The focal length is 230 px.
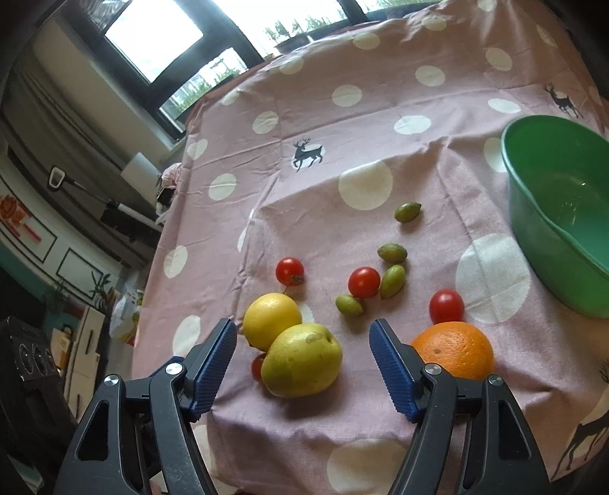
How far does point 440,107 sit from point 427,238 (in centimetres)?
30.2

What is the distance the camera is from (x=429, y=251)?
0.193 m

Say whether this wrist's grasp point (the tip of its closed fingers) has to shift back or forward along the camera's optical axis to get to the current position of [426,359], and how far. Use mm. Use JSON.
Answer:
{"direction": "back", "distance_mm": 19}

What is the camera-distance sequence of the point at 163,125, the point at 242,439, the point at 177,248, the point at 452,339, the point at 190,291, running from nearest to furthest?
the point at 452,339 < the point at 242,439 < the point at 190,291 < the point at 177,248 < the point at 163,125

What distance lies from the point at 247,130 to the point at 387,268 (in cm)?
47.7

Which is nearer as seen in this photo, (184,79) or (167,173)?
(167,173)

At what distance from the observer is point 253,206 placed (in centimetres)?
40.7

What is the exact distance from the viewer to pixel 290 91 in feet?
1.507

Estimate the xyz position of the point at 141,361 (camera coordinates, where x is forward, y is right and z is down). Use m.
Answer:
(0.328, -0.297, 0.186)

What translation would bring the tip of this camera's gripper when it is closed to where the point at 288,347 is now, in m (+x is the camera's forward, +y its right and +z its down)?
(0.026, -0.011, 0.024)

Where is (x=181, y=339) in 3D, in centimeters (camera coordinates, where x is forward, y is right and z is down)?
(30.7, -18.3, 11.8)

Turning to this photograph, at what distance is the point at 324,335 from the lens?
0.162m

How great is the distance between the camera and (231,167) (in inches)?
18.89

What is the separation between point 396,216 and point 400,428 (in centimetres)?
19.4

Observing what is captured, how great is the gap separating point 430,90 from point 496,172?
0.944ft

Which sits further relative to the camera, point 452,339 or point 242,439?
point 242,439

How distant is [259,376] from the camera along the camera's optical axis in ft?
0.627

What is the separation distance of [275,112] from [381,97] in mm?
248

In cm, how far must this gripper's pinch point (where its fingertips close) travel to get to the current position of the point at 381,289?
9.2

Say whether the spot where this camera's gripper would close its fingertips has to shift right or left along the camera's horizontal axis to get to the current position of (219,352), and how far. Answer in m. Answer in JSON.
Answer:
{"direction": "left", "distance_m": 0.036}

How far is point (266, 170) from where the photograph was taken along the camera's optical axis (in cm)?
44.8

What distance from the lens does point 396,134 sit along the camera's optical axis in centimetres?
32.0

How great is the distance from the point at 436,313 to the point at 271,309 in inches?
5.24

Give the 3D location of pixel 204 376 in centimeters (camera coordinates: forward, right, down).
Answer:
(7.2, -3.5, 4.2)

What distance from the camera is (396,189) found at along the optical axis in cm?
24.6

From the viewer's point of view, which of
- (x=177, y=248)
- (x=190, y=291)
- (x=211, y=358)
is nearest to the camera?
(x=211, y=358)

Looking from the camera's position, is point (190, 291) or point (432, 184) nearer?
point (432, 184)
